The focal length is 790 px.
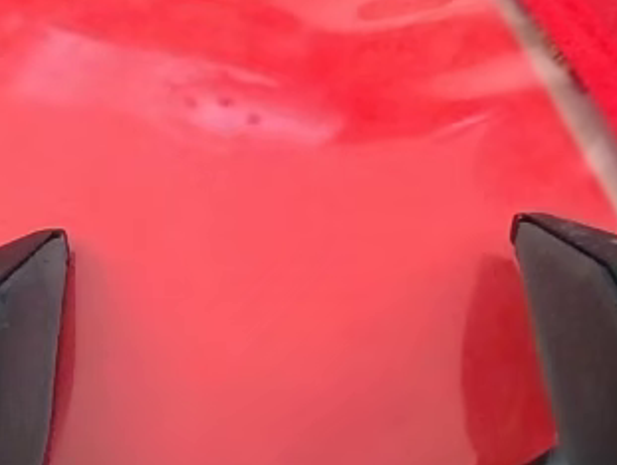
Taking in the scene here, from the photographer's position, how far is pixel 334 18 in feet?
0.523

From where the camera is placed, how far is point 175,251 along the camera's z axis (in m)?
0.134

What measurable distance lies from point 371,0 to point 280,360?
3.13 inches

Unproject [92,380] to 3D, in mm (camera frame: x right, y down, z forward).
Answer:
(-34, 24, 122)

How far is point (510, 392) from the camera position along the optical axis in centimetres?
12.8

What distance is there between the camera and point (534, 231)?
0.388 ft

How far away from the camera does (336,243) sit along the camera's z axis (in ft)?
0.451

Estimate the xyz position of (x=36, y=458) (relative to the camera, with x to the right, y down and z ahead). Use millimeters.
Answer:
(-36, 30, 102)

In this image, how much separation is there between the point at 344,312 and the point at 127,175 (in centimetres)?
4.6

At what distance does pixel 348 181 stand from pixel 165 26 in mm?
49

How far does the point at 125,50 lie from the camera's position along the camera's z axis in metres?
0.151

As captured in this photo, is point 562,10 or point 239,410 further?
point 562,10

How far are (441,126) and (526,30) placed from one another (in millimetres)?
34

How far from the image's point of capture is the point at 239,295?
132mm

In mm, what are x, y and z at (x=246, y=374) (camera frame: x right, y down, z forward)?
(-10, 23, 125)

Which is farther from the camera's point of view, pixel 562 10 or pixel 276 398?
pixel 562 10

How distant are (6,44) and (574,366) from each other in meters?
0.117

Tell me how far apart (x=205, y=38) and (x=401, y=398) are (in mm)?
79

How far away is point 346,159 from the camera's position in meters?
0.145

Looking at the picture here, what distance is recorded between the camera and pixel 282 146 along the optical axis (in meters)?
0.145

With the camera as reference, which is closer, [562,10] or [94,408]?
[94,408]
